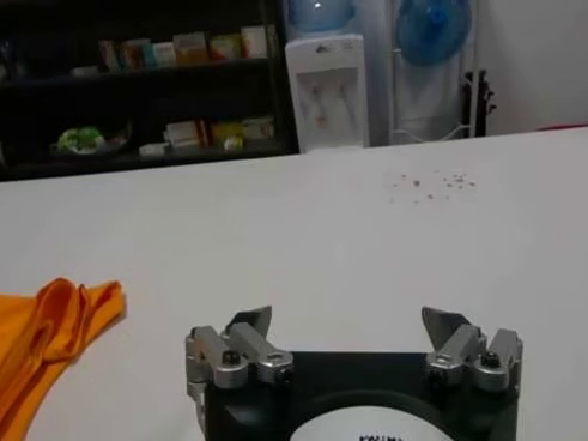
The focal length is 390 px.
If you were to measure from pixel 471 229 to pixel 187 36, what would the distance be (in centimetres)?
173.4

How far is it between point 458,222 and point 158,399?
1.073 feet

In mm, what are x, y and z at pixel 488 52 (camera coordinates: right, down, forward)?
(889, -770, 1716)

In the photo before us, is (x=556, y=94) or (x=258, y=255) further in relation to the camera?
(x=556, y=94)

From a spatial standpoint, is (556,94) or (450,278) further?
(556,94)

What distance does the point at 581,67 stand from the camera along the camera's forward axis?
1685 millimetres

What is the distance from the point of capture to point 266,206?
51.9cm

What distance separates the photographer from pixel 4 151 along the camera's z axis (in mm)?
2086

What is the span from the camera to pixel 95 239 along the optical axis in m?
0.512

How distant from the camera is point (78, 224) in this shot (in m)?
0.559

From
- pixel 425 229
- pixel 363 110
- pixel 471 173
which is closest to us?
pixel 425 229

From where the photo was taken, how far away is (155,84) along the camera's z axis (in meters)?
1.989

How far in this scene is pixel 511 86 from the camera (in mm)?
1770

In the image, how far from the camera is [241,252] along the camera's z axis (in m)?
0.432

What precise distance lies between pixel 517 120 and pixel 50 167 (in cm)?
227.3

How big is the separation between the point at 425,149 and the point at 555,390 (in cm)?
44.0

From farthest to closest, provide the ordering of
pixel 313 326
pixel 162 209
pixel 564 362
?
pixel 162 209, pixel 313 326, pixel 564 362

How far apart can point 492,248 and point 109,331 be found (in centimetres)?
35.9

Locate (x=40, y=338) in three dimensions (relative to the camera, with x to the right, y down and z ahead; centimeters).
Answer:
(-20.7, 9.7, 33.9)

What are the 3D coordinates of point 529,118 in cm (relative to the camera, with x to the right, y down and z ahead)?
(116.0, -50.3, 182.3)

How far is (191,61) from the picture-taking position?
180.9 centimetres

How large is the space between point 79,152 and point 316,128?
1121mm

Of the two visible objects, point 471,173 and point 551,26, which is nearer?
point 471,173
